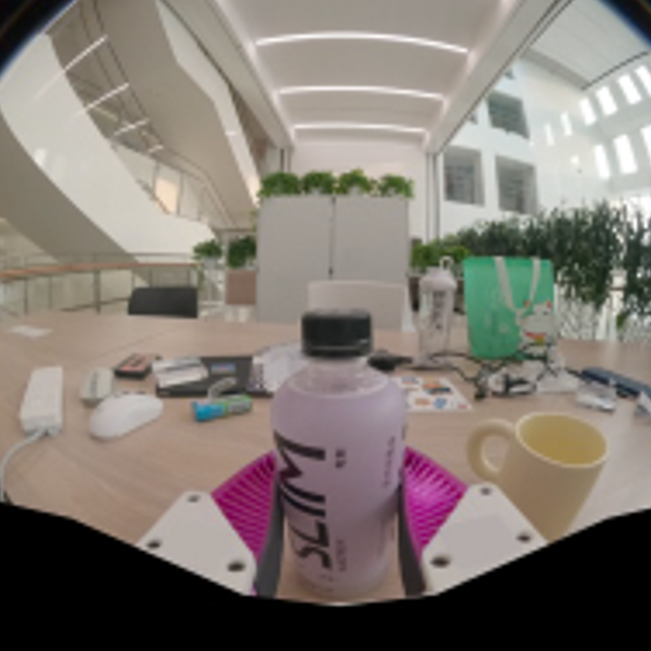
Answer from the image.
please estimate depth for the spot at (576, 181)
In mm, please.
3684 millimeters
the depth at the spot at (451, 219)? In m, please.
6.663 meters
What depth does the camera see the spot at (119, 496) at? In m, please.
0.187 meters
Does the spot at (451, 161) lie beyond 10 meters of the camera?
nope
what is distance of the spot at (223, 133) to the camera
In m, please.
4.701 meters
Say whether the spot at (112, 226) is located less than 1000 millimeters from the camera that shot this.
nope
